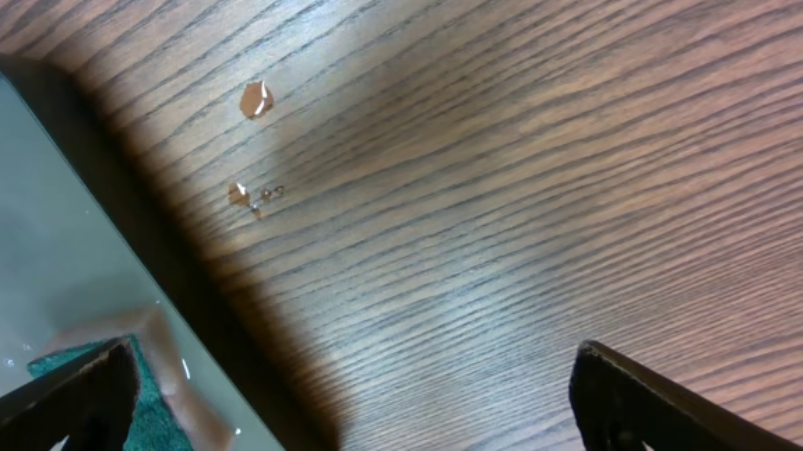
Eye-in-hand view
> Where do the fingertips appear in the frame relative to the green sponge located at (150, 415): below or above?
Above.
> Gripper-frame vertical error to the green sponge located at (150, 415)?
Down 11.1 centimetres.
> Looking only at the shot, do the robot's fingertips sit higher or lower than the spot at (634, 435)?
Higher.
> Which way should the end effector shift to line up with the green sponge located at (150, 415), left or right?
Left.
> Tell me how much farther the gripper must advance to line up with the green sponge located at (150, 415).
7.8 centimetres.
